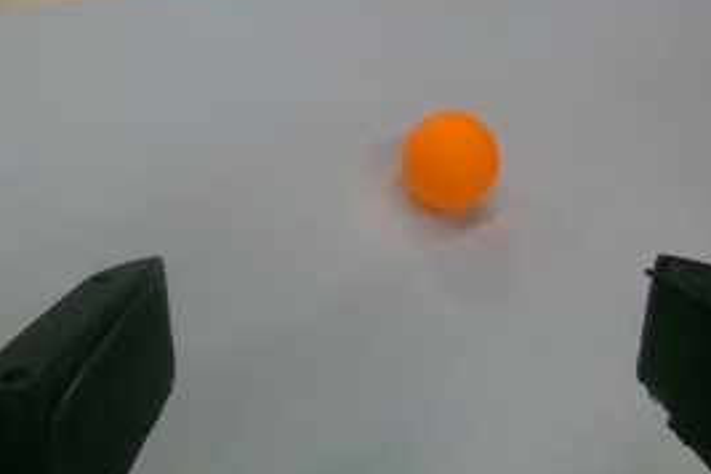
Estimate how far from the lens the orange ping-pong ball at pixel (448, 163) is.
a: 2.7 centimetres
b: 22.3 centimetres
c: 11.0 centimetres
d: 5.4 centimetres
b

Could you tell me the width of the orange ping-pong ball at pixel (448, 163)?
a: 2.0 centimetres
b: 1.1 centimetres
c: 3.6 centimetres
c

